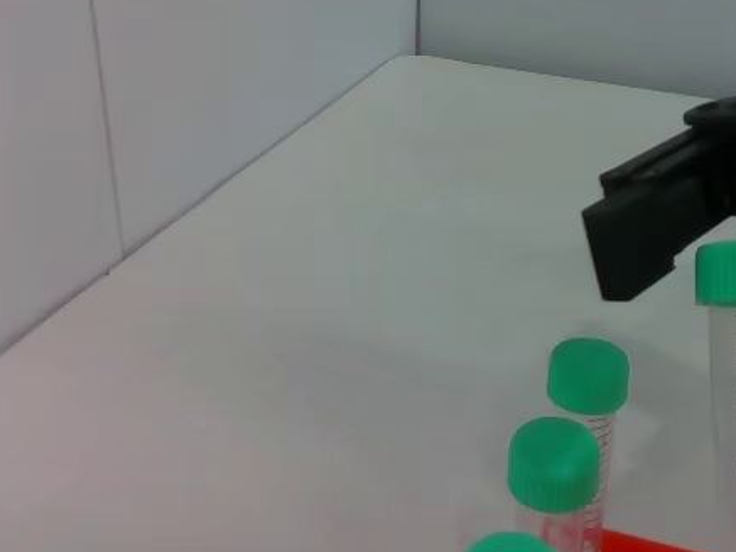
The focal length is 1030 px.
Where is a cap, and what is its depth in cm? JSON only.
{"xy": [554, 456], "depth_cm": 23.1}
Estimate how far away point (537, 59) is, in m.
0.804
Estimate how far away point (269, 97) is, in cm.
61.7
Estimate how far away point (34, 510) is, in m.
0.364
